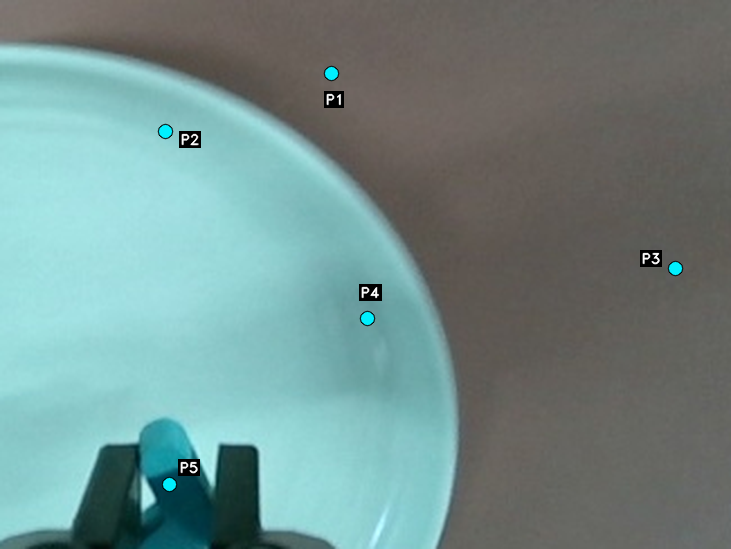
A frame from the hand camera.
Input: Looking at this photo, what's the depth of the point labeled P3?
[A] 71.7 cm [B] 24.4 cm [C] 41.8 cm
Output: [B] 24.4 cm
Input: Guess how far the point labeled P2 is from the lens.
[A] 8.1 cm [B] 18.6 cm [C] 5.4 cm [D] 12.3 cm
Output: [B] 18.6 cm
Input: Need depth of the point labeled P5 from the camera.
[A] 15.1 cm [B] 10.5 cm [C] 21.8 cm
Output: [A] 15.1 cm
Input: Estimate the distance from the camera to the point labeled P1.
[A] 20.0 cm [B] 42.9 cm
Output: [A] 20.0 cm
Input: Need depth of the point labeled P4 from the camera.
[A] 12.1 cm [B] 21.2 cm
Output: [B] 21.2 cm
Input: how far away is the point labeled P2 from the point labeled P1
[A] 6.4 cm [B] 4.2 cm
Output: [B] 4.2 cm
